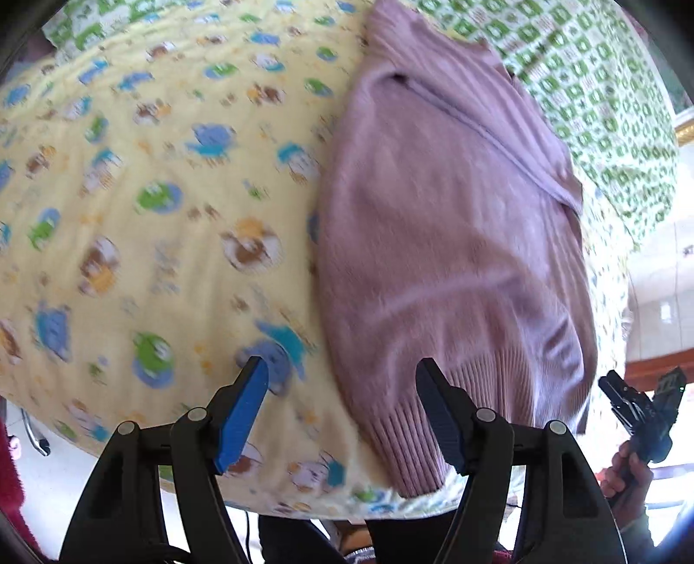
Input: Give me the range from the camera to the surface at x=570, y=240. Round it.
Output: The depth is 13 inches.
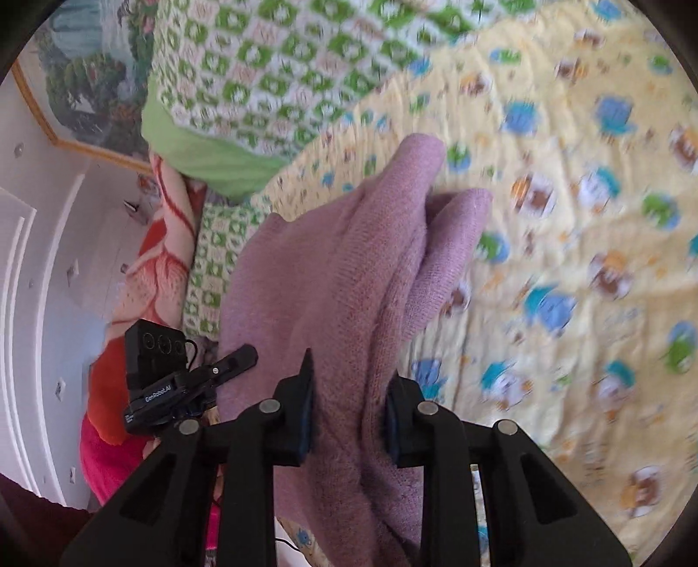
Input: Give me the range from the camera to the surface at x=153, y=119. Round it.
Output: The depth is 15 inches.
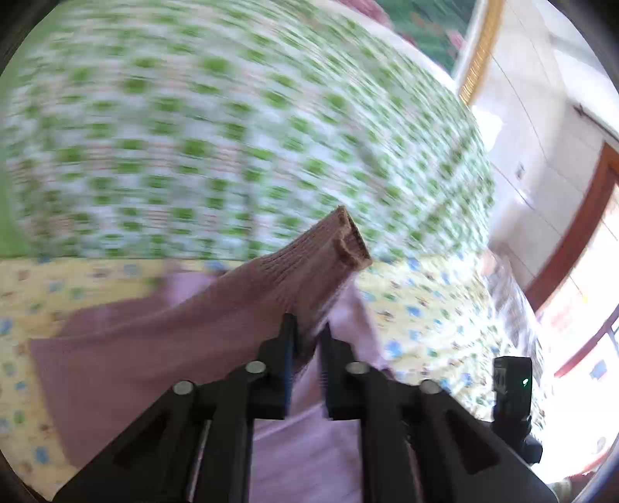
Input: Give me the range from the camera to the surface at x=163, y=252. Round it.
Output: The depth is 12 inches.
